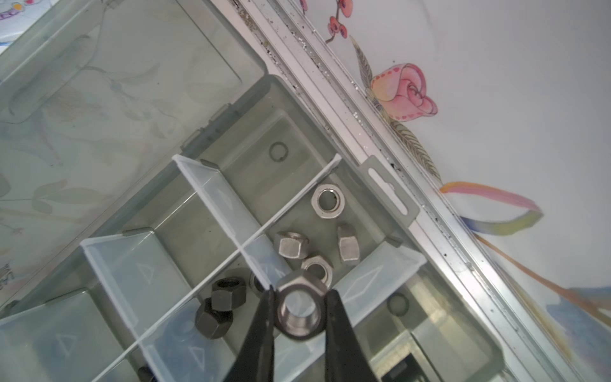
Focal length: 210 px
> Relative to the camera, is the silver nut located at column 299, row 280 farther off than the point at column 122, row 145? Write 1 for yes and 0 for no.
0
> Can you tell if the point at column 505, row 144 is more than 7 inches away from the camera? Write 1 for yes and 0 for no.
0
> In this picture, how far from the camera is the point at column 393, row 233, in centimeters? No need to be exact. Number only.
13
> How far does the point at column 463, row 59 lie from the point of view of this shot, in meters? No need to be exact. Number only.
0.11
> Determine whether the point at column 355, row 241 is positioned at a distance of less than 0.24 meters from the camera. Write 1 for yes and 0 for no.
1
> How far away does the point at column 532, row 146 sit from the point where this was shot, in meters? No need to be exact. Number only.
0.11
